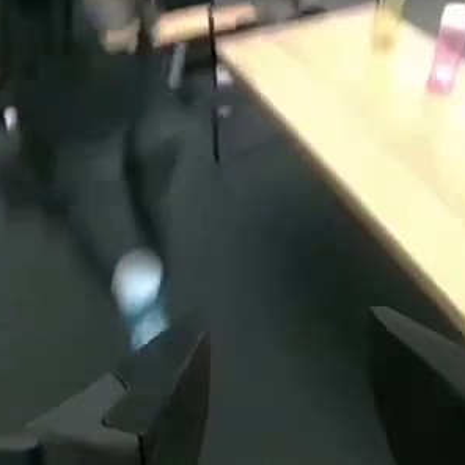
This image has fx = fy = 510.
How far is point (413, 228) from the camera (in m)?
0.33
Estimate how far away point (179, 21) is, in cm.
83.7
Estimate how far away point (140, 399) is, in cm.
6.5
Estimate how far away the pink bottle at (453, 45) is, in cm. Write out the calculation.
True size ≈ 7.1 cm
Edge pixels: (443, 93), (462, 4)
Size in pixels = sqrt((462 - 443)^2 + (93 - 4)^2) = 91 px
Distance from the camera = focal length * true size / size in pixels = 510 * 7.1 / 91 = 39.8 cm
